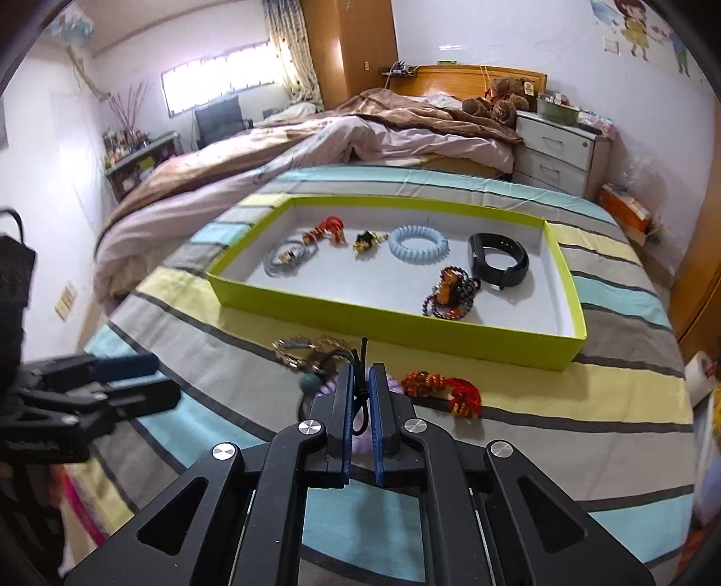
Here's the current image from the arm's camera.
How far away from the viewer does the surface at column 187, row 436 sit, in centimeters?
13.7 cm.

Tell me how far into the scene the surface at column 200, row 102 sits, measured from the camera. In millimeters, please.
1846 mm.

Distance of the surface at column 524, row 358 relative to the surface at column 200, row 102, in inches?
121.8 in.

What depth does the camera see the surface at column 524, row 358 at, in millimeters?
145 mm.

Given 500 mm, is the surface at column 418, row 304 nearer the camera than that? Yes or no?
Yes.

